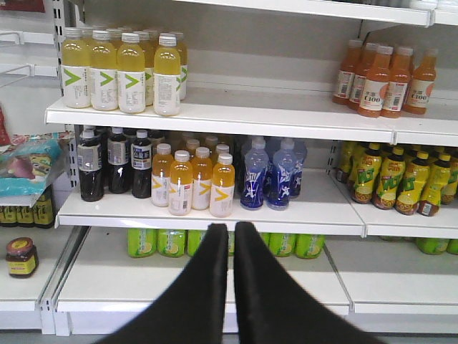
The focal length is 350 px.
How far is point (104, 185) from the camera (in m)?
1.11
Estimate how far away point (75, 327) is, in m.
1.10
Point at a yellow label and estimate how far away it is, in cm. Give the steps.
Location: (439, 175)
Edge pixels: (429, 202), (442, 167)
Size in pixels = √((442 - 429)² + (202 - 167)²) = 37 px
True size ≈ 11.9 cm
Depth = focal length × true size / size in pixels = 350 × 11.9 / 37 = 112.6 cm
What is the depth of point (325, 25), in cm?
113.6
